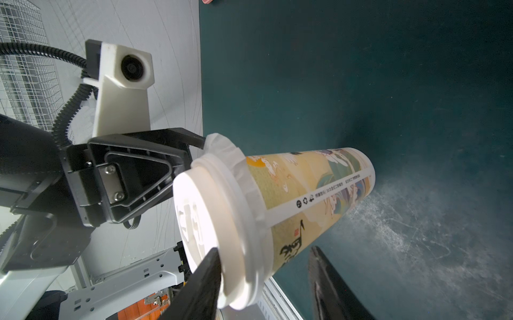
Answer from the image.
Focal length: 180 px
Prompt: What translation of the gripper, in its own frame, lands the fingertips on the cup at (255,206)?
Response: Left by 0.2 cm, up by 2.5 cm, forward by 1.1 cm

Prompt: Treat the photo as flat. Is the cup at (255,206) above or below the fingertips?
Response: Above

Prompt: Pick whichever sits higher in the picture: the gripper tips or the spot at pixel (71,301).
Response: The gripper tips

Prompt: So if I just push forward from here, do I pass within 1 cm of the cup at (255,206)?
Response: No

